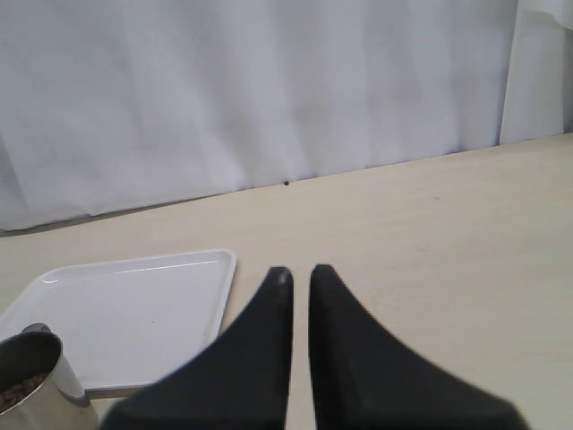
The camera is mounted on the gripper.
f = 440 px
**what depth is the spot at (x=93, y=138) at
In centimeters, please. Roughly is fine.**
64 cm

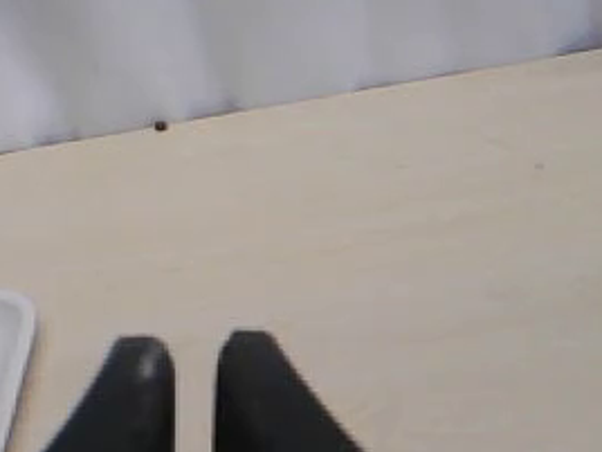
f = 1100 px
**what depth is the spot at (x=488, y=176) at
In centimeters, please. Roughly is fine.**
59 cm

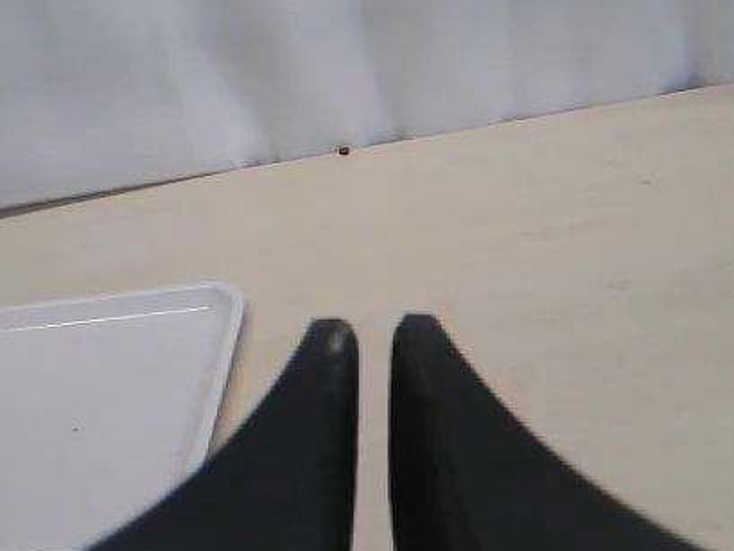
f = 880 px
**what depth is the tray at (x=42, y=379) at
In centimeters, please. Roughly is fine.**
50 cm

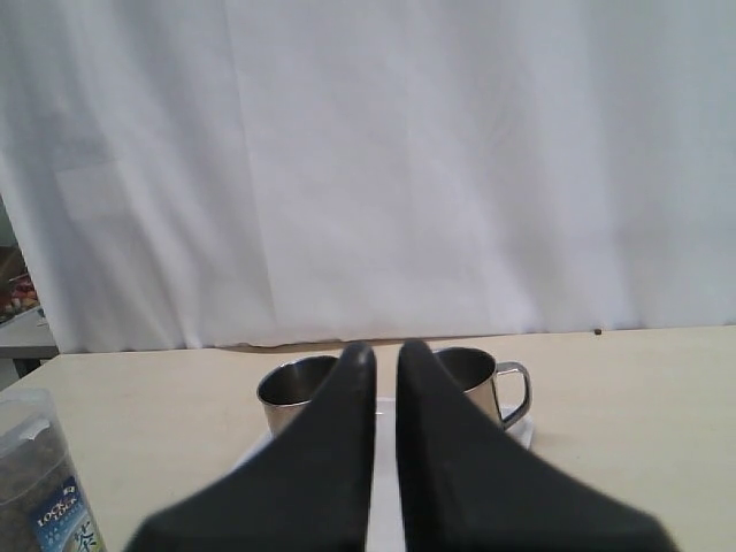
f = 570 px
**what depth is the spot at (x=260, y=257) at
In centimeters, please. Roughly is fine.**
75 cm

